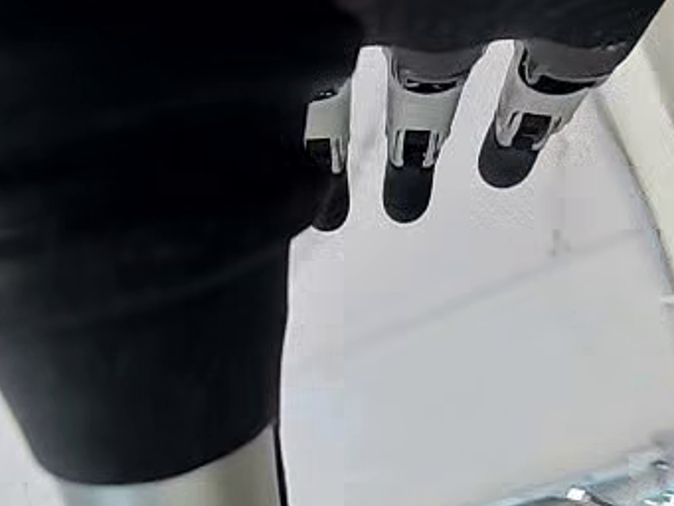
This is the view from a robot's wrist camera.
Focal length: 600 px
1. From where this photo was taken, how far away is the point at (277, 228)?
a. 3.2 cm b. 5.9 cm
b. 5.9 cm
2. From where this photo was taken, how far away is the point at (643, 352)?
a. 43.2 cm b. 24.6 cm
a. 43.2 cm
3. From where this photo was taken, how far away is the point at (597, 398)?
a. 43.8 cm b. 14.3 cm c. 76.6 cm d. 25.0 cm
a. 43.8 cm
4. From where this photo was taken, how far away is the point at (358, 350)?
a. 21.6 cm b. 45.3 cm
b. 45.3 cm
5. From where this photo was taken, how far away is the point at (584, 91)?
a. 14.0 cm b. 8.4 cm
a. 14.0 cm
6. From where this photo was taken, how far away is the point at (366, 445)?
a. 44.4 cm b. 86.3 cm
a. 44.4 cm
